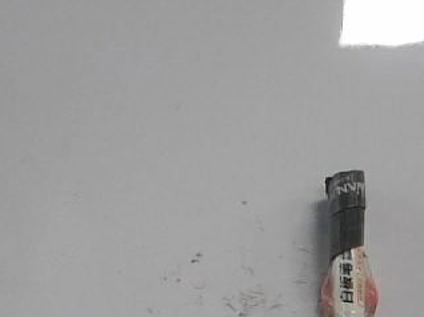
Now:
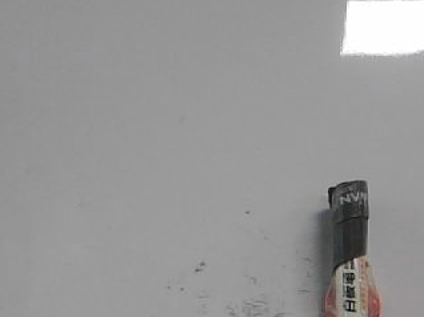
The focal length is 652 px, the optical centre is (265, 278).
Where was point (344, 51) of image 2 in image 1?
[341, 42]
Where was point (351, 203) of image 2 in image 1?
[348, 193]
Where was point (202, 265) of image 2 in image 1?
[198, 256]
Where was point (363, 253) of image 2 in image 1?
[360, 244]
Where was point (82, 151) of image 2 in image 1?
[78, 142]
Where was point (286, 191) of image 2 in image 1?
[283, 182]
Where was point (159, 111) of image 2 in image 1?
[156, 102]
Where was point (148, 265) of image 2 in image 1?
[145, 256]
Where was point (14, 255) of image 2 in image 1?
[9, 246]
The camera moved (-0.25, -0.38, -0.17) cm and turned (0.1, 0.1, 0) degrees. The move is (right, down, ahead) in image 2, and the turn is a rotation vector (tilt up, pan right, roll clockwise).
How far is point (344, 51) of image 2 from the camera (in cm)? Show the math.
Same point in image 1: (341, 42)
Lens distortion: small
Without the rotation = (341, 42) rotated by (-0.1, -0.1, 0) degrees = (340, 43)
Shift in y = 43 - 51 = -8 px, too small to triangulate
Estimated depth ≈ 38.2 cm
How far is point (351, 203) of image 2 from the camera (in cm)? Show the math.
Same point in image 1: (348, 193)
Lens distortion: small
Without the rotation = (348, 193) rotated by (-0.1, -0.1, 0) degrees = (347, 194)
Shift in y = 194 - 203 = -9 px, too small to triangulate
Estimated depth ≈ 33.5 cm
